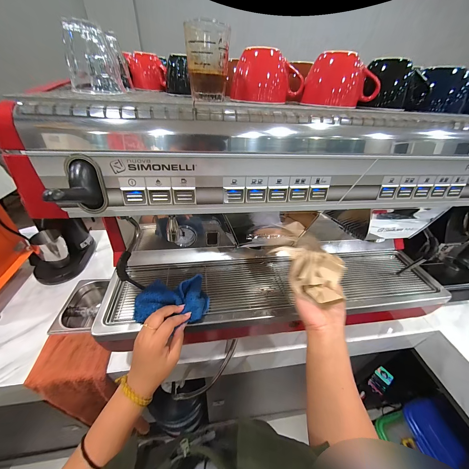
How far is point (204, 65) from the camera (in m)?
0.244
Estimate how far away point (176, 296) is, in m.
0.373
